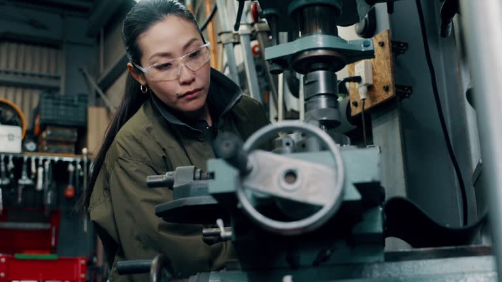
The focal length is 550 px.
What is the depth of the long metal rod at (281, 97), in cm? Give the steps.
Edges: (280, 73), (280, 121)
Actual span ≈ 20.4 cm
Apparent span = 121 - 73 = 48 px
Depth = focal length · actual span / apparent span = 550 · 20.4 / 48 = 233.8 cm
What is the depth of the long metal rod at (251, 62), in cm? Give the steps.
Edges: (242, 31), (256, 100)
Actual span ≈ 30.9 cm
Apparent span = √((256 - 242)² + (100 - 31)²) = 70 px
Depth = focal length · actual span / apparent span = 550 · 30.9 / 70 = 242.8 cm
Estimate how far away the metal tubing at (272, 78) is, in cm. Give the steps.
Edges: (264, 31), (284, 109)
Actual span ≈ 37.8 cm
Apparent span = √((284 - 264)² + (109 - 31)²) = 81 px
Depth = focal length · actual span / apparent span = 550 · 37.8 / 81 = 256.7 cm
